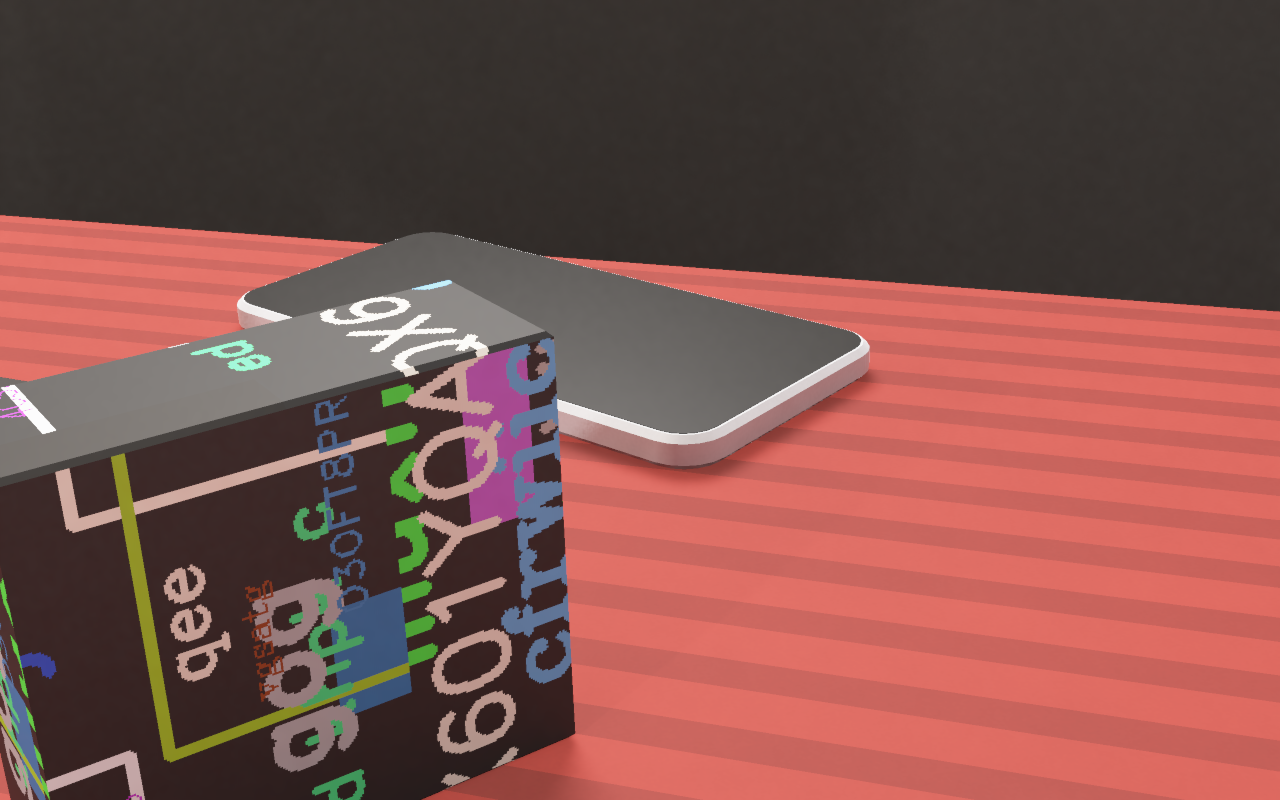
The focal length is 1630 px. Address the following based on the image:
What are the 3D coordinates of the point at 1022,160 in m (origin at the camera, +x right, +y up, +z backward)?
(0.179, 0.112, -0.764)

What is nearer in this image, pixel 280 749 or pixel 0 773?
pixel 280 749

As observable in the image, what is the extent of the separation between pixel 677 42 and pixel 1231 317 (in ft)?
1.405

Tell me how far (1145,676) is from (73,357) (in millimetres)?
276

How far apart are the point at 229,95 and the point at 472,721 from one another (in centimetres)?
70.1

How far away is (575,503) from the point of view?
0.331 m

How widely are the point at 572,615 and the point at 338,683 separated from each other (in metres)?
0.071

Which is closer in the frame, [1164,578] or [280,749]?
[280,749]

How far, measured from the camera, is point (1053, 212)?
0.769m

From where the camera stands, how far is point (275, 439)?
0.686ft

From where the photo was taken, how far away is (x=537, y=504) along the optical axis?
0.237 meters

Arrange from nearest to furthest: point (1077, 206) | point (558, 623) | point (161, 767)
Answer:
point (161, 767) < point (558, 623) < point (1077, 206)

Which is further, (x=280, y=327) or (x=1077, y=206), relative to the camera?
(x=1077, y=206)

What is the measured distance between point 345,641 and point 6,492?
5.3cm

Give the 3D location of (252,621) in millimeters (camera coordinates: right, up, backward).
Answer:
(-51, -29, -216)

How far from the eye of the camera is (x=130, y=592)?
20.4 cm

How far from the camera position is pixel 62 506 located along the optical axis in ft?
0.641

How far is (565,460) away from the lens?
0.350 meters

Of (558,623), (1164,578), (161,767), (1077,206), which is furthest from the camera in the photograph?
(1077,206)

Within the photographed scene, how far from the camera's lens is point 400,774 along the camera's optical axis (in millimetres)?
238

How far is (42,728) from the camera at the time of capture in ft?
0.666

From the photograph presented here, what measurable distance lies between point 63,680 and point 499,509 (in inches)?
2.49

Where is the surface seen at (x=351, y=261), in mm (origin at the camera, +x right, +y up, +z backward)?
(-80, 38, -452)
